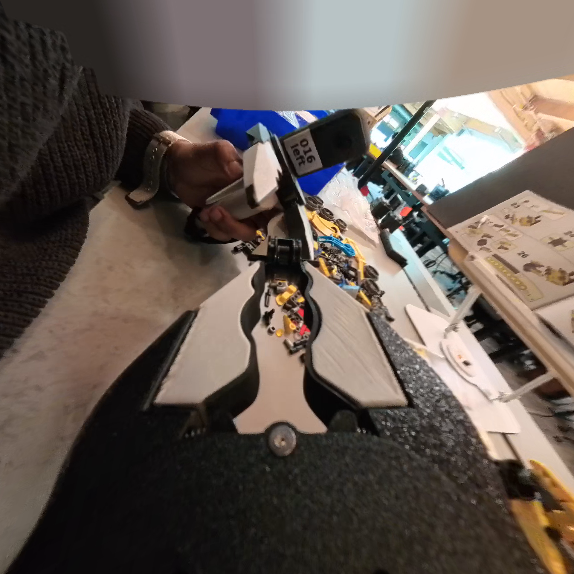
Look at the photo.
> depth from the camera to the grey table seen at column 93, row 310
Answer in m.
About 0.166m.
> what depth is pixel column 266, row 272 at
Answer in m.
About 0.144m.
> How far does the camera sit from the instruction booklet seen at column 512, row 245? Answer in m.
About 0.357m.
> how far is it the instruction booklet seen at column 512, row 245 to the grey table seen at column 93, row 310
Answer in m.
About 0.511m.
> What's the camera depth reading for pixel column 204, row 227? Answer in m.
About 0.251m.
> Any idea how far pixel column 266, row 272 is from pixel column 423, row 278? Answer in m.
About 0.673m.
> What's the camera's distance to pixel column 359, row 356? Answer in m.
About 0.076m.
